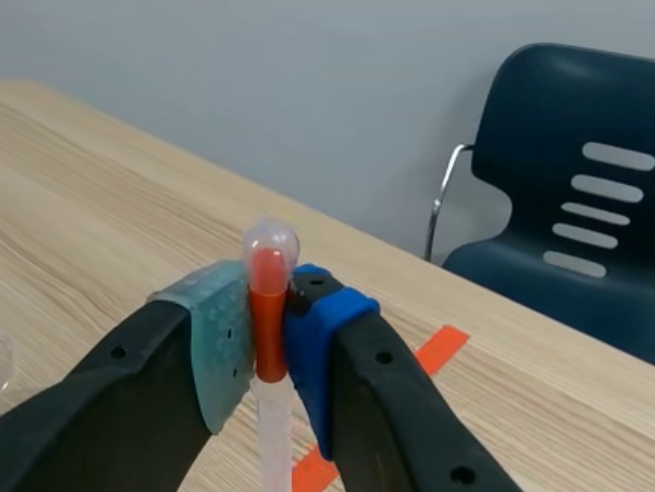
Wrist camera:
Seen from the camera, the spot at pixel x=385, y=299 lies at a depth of 0.44 m.
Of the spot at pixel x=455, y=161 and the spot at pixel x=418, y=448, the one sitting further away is the spot at pixel x=455, y=161.
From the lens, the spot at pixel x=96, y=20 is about 0.96 m away.
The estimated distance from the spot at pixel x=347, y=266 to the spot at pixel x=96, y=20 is 0.72 m.
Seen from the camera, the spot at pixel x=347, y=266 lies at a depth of 0.47 m.
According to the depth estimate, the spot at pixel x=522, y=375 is 0.38 m from the camera.
